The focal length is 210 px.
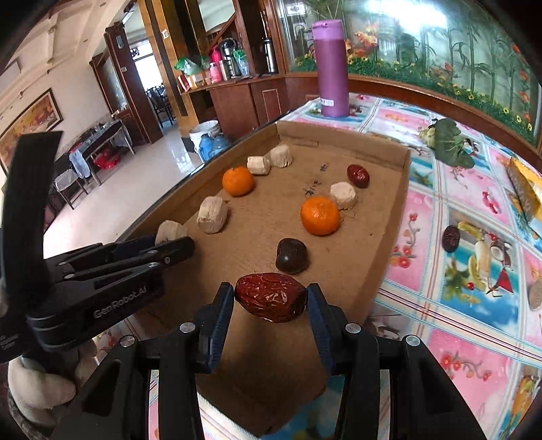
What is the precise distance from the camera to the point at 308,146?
0.938 ft

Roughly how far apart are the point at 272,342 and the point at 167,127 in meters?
4.493

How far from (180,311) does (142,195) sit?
7.052ft

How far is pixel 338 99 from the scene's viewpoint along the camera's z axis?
13.36 inches

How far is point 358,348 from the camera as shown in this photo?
2.46 inches

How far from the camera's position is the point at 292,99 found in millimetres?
1216

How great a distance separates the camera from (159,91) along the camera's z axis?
3.043 meters

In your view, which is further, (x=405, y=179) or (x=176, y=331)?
(x=405, y=179)

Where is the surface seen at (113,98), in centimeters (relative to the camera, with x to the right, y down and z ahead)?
(-312.6, -274.7, 265.0)

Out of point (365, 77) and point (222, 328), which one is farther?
point (365, 77)

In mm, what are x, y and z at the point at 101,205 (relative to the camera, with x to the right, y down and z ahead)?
(-2110, -356, 2009)

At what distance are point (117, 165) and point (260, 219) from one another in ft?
12.769

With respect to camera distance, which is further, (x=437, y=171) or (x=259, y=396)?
(x=437, y=171)

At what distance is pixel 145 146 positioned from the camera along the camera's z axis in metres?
2.987

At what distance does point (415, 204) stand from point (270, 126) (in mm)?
231

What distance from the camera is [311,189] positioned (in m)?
0.221

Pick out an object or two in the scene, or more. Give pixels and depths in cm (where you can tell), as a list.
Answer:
- shallow cardboard tray (396, 190)
- purple flask (331, 68): 29.1 cm
- wrinkled red date (271, 297): 10.7 cm
- dark fruit (451, 239)
- green vegetable (447, 142)

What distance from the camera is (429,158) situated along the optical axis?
0.239m
